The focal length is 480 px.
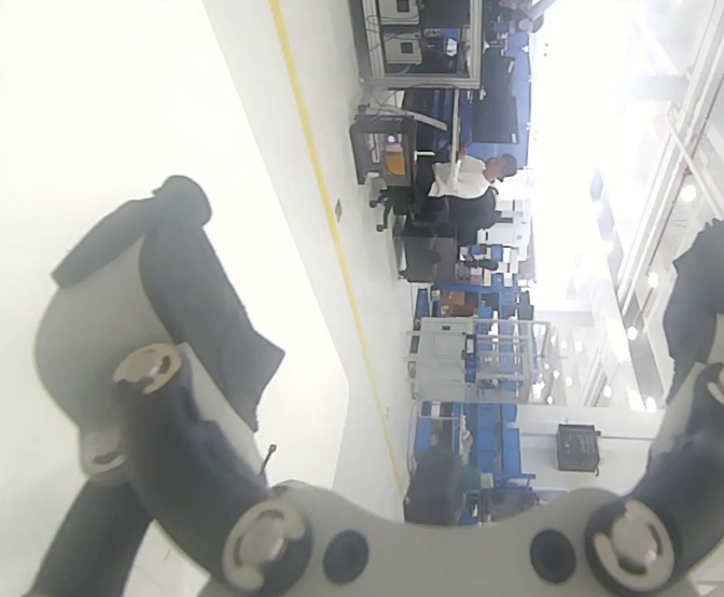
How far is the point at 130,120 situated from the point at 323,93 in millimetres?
2608

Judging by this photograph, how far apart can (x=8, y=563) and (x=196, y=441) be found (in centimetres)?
35.3

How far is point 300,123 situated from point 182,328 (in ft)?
8.505

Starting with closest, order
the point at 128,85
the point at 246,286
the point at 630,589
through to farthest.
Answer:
the point at 630,589 → the point at 128,85 → the point at 246,286

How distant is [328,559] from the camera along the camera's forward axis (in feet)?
0.231

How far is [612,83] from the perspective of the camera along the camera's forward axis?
597.7 cm

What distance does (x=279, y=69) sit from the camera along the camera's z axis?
221.9 centimetres

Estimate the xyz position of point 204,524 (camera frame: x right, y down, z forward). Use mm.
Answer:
(-19, 28, 77)

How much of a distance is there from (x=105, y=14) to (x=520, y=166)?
365.3 centimetres

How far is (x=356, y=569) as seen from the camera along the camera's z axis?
6.9 cm

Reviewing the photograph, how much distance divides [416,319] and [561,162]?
3.163 metres

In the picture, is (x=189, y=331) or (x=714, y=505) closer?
(x=714, y=505)

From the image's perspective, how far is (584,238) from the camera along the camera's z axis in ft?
23.234

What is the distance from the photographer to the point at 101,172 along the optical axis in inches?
15.13

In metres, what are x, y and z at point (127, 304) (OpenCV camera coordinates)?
(-0.039, -0.001, 0.095)

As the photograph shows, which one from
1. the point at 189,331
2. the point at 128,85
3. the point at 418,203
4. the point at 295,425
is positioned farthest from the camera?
the point at 418,203

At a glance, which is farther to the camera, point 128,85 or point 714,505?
point 128,85

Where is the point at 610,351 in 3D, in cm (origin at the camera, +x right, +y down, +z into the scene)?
(413.5, 84.8, 749.7)

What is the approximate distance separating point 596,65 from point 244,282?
7.163 m

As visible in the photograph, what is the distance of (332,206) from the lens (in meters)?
3.079

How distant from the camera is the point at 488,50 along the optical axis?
336.1cm

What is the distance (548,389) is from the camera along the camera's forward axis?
7387mm
